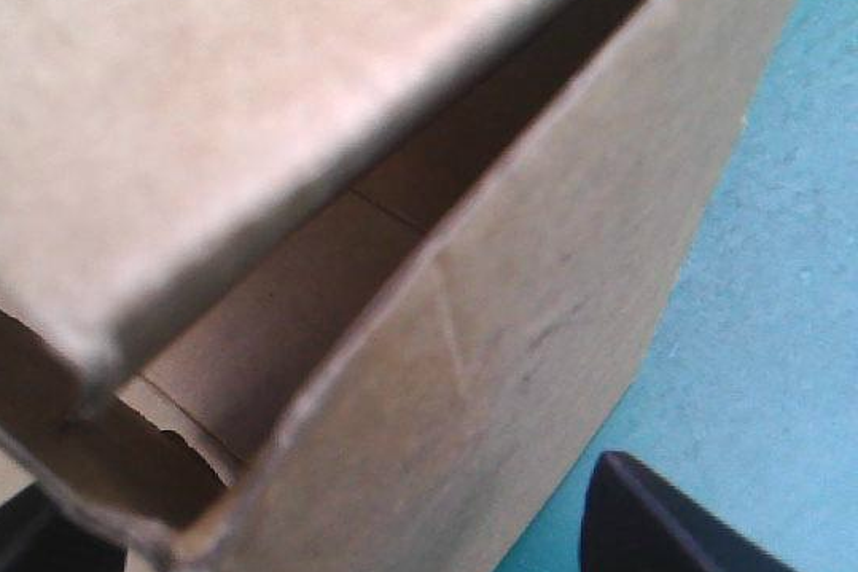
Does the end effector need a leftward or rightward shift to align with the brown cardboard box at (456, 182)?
right

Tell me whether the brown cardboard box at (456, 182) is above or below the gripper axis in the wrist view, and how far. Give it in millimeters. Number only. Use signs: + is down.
-17

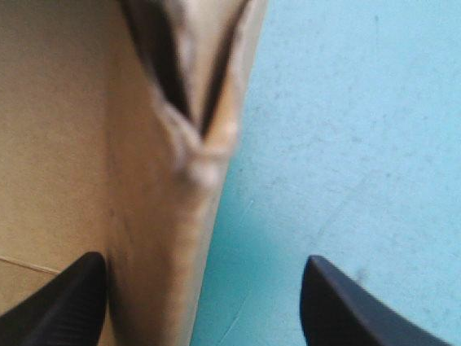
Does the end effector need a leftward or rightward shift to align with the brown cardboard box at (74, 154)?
left

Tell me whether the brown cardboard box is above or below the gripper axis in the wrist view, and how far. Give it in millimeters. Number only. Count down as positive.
-7

